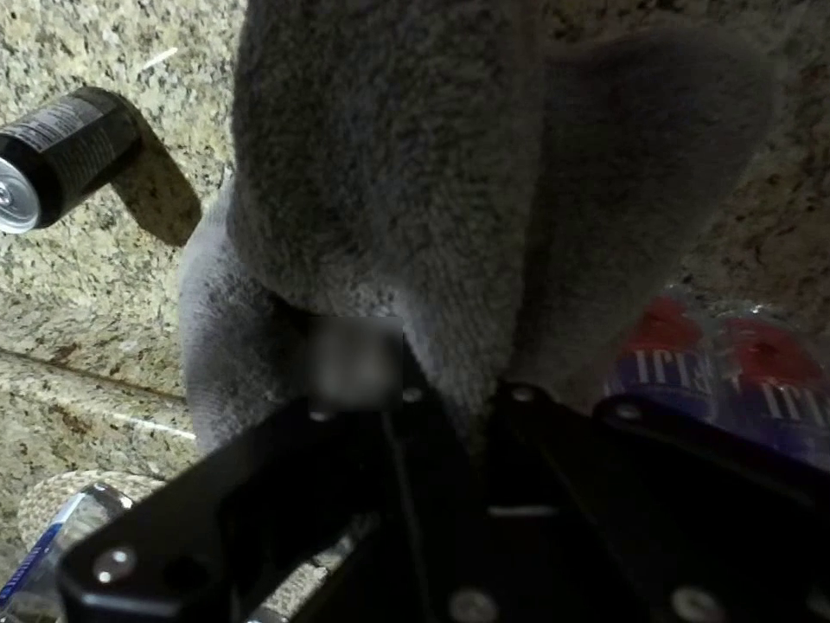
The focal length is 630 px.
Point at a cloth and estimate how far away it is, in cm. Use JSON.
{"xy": [383, 156], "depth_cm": 14.7}
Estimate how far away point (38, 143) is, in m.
0.39
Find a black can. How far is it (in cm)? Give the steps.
Position in the image: (54, 156)
Edge pixels: (28, 113), (77, 204)
Span in the image = sqrt((77 - 28)**2 + (204 - 113)**2) = 103 px
Real span ~ 6.3 cm
Depth = focal length * real span / span in the image = 630 * 6.3 / 103 = 38.5 cm
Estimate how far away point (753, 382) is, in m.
0.36
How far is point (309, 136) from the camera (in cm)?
15.7
